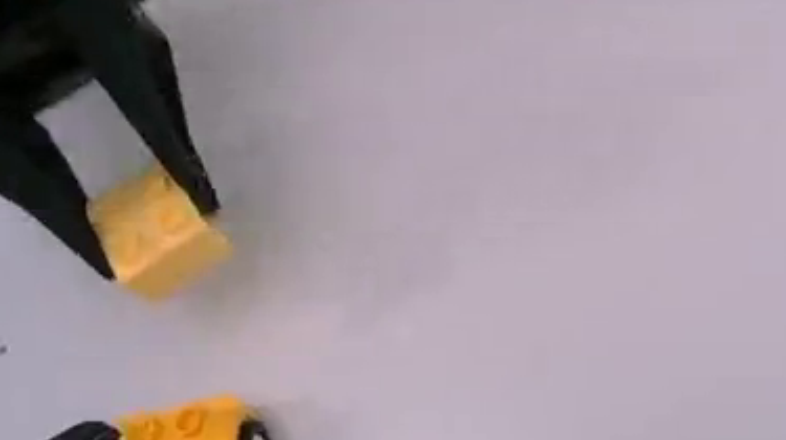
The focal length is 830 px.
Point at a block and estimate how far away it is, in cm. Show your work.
Pixel: (158, 237)
Endpoints: (128, 183), (186, 284)
Size in the image = √((186 - 128)² + (284 - 183)²) = 116 px
Actual size ≈ 4.0 cm
Depth = focal length × actual size / size in the image = 830 × 4.0 / 116 = 28.6 cm
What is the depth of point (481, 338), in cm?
30.8
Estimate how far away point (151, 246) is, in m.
0.264
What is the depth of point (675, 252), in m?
0.319
